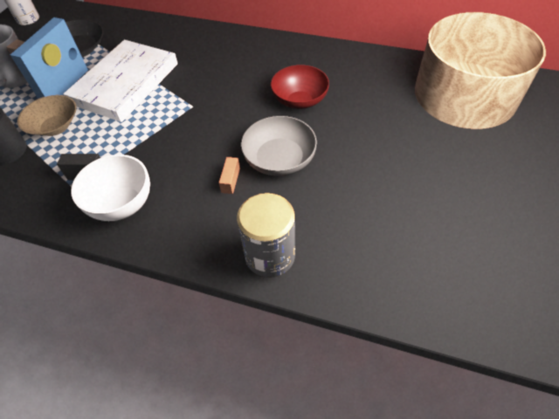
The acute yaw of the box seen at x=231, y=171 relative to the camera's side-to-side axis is 81 deg.
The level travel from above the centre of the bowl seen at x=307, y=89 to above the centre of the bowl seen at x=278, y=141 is 0.152 m.
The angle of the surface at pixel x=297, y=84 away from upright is 53 deg.
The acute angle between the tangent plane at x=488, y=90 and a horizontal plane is 90 deg.
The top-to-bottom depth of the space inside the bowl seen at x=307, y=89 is 0.039 m.
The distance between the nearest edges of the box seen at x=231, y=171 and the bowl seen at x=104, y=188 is 0.109 m.
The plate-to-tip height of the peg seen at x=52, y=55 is 0.007 m.
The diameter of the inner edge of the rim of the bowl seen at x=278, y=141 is 0.124 m.
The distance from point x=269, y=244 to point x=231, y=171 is 0.205 m.
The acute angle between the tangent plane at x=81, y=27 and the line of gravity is 45 deg.
